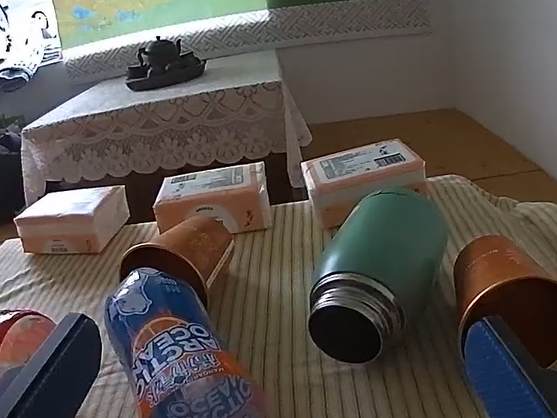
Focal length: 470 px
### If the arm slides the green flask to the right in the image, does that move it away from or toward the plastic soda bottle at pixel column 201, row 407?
Away from

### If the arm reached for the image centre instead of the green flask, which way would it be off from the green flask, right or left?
Left

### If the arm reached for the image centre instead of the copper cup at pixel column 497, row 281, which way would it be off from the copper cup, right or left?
Left

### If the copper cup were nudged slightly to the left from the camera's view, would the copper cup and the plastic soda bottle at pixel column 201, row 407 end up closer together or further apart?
Closer together

